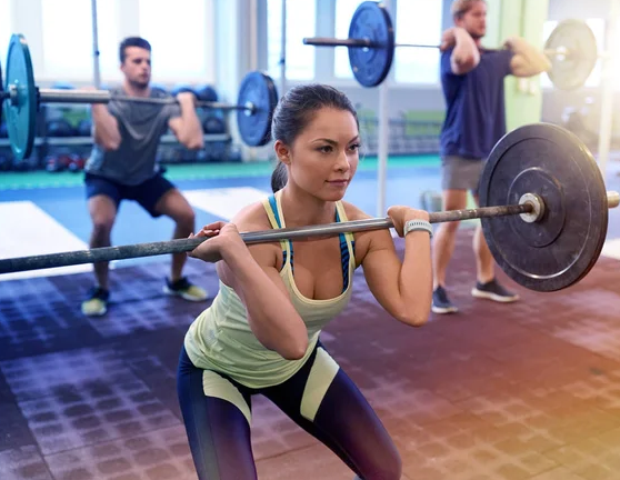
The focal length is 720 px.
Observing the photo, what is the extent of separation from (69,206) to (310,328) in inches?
195

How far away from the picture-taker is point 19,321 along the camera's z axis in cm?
314

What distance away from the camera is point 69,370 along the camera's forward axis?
2.61 metres

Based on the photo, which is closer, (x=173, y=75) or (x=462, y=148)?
(x=462, y=148)

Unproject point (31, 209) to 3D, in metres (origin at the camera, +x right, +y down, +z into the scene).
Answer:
(-2.21, -0.24, 5.70)

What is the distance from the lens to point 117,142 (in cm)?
323

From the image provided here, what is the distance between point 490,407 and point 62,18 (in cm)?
739

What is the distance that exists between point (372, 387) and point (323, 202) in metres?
1.24

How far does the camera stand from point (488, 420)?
224 cm

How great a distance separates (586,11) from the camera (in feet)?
35.2

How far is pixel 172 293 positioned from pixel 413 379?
1469 millimetres

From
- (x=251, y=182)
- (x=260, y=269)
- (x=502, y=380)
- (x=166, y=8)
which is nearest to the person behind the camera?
(x=260, y=269)

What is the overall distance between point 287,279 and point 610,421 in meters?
1.43

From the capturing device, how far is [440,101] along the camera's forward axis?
11420 mm

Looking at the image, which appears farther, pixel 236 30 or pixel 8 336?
pixel 236 30

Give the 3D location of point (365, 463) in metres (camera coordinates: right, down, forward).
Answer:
(0.10, 0.41, 1.32)

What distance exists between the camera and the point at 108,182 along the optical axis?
3.29 meters

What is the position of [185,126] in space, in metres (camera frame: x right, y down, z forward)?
(-0.60, -0.55, 3.45)

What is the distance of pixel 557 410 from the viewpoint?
231 cm

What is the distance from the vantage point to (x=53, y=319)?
3169 mm

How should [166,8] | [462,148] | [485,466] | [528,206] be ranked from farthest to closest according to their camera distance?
[166,8]
[462,148]
[485,466]
[528,206]

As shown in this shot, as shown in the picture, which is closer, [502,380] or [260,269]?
[260,269]

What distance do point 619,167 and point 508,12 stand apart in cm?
516
